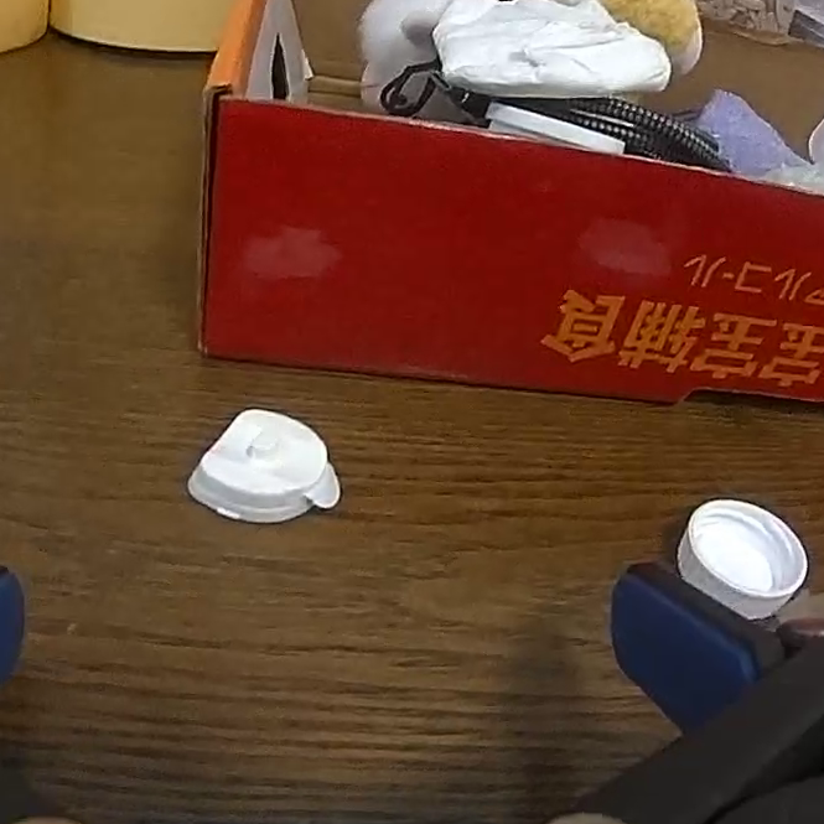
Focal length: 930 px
Question: To get the open red cardboard box near (636, 273) out of the picture by the shortest sideways route, do I slide it right or left?
Answer: right

Question: Mirror this picture across its vertical midline: is the white flip-top lid near (264, 467) now left or right of centre?
Answer: right

